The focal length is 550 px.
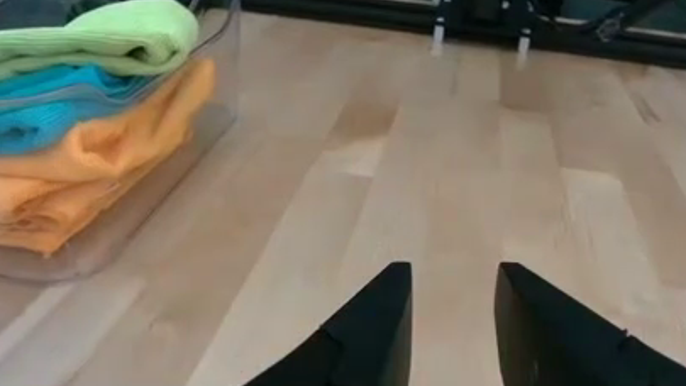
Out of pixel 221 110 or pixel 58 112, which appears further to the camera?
pixel 221 110

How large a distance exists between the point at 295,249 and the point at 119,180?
116 millimetres

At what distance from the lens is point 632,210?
1.195 feet

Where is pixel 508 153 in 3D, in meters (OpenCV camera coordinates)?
(0.133, -0.032, 0.427)

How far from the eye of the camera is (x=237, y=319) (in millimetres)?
283

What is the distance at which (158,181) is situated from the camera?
380 millimetres

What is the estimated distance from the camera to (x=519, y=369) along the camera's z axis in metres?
0.096

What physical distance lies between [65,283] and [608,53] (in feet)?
2.020

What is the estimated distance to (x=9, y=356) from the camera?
0.868ft

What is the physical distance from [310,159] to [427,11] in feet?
1.217

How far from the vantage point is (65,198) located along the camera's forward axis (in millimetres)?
320

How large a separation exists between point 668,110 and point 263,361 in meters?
0.465

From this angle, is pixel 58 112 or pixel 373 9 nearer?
pixel 58 112

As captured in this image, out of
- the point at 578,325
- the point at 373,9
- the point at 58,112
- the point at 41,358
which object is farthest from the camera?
the point at 373,9

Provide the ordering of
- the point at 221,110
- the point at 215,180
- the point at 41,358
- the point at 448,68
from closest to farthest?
the point at 41,358 → the point at 215,180 → the point at 221,110 → the point at 448,68

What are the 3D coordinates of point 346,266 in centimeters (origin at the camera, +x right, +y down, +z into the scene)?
(0.3, 4.2, 31.4)

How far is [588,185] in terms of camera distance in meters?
0.391

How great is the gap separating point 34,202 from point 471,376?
0.802 ft

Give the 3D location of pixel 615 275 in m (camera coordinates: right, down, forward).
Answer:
(0.162, 0.049, 0.309)

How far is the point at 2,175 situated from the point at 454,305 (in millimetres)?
243

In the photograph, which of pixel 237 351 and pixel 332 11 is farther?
pixel 332 11

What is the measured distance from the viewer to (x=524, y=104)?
1.664ft

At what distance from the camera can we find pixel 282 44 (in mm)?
612
